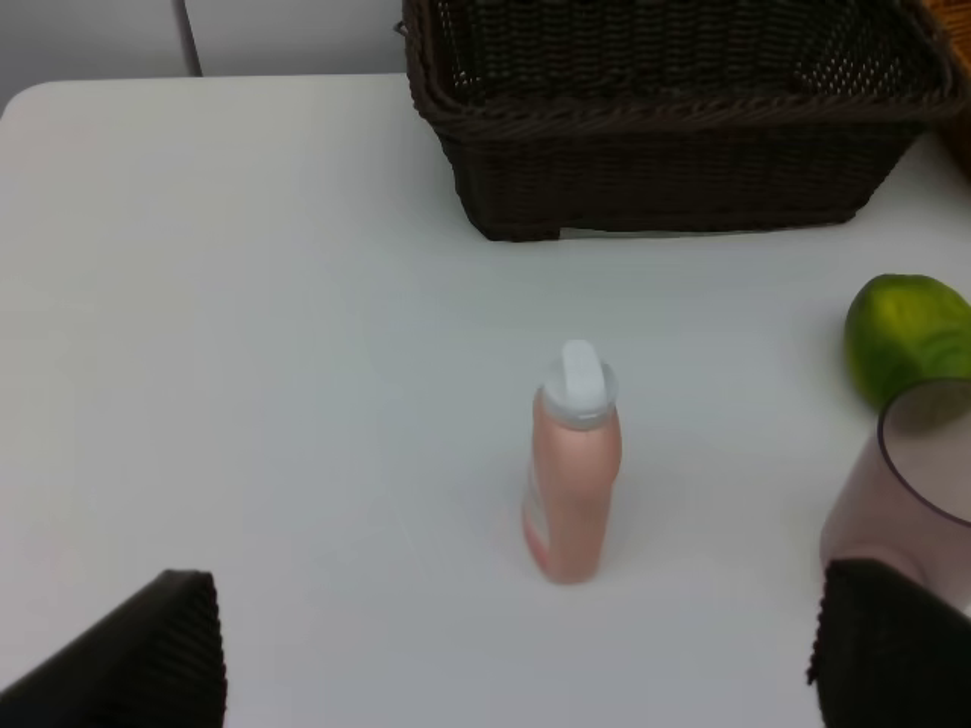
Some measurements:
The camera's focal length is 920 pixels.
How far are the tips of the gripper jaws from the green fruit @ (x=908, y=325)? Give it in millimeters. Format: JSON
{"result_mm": 370}
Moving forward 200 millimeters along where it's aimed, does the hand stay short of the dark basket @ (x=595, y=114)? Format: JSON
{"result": true}
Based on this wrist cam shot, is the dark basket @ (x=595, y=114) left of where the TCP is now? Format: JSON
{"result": false}
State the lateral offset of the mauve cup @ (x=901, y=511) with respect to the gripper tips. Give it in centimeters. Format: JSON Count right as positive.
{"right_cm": 14.5}
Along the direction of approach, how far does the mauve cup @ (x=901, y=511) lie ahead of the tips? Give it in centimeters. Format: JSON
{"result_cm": 18.4}
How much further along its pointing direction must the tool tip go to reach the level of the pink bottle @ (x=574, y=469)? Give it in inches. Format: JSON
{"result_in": 7.8}
